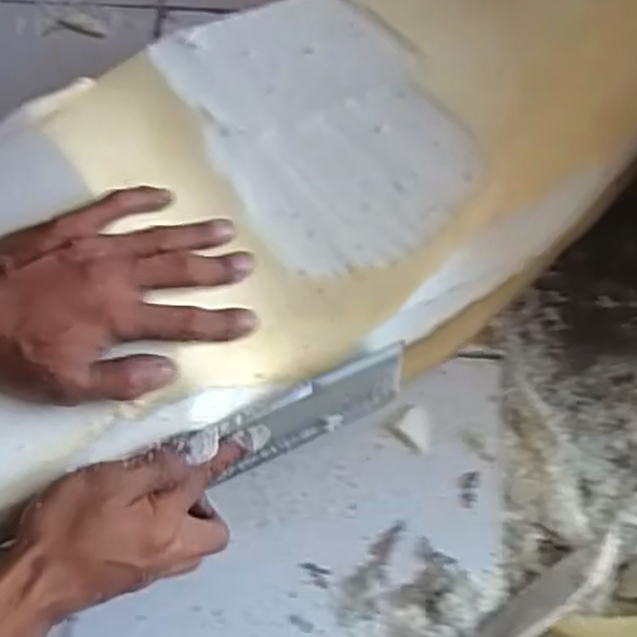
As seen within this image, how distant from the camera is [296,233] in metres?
0.513

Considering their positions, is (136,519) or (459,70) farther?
(459,70)

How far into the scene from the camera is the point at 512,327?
621 millimetres

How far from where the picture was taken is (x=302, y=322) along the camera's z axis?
499 mm

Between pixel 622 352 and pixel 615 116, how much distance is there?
0.181 metres

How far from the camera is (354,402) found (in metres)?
0.529

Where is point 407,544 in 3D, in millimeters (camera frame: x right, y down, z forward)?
(60, 156, 554)

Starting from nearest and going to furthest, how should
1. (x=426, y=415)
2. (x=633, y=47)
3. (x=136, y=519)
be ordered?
(x=136, y=519)
(x=633, y=47)
(x=426, y=415)

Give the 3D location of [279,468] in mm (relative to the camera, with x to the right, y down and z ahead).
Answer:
(-28, 107, 566)

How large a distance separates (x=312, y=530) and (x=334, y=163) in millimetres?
249

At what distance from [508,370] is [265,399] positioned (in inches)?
8.64

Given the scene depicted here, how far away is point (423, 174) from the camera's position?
20.54 inches

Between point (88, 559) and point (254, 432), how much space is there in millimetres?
126

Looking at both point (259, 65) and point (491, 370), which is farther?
point (491, 370)

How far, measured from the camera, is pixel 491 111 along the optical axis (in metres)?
0.525

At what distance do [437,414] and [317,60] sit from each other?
0.261 metres

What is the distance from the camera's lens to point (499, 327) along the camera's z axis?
2.020ft

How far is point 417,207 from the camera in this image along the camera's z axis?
0.517 metres

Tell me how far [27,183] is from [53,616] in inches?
10.51

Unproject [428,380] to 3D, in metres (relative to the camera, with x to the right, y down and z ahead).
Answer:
(0.079, 0.046, 0.595)

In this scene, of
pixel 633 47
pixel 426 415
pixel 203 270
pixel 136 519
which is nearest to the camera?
pixel 136 519

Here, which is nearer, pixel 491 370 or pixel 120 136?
pixel 120 136

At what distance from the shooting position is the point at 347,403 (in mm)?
528
